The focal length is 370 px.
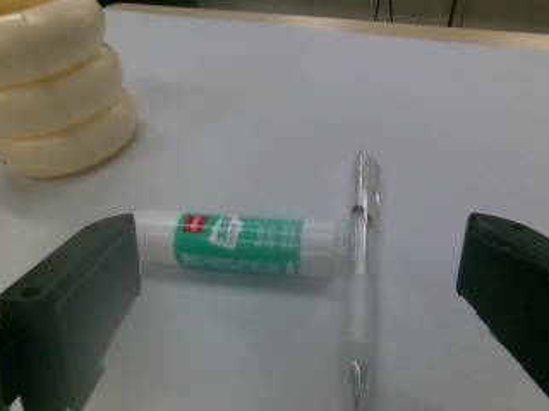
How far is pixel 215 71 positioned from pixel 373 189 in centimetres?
21.4

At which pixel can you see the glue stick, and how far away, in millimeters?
(237, 245), 162 millimeters

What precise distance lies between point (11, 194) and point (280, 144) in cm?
18.0

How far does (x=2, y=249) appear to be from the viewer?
20.0 centimetres

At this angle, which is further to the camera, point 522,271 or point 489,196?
point 489,196

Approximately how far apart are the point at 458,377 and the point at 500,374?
0.047 feet

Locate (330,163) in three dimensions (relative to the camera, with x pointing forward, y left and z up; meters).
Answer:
(0.231, -0.034, 0.026)

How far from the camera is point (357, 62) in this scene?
13.26 inches

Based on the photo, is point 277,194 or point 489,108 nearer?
point 277,194

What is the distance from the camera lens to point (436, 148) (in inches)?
9.18

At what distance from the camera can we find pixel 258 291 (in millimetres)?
167

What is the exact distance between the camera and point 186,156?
0.819ft

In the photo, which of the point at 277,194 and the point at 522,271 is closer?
the point at 522,271

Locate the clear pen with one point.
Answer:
(361, 257)

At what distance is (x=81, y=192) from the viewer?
0.231 metres

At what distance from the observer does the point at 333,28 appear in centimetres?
46.6

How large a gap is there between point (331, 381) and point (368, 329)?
2.5cm

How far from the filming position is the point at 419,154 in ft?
0.755

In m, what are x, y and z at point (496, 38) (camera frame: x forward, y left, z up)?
(0.400, -0.237, 0.178)
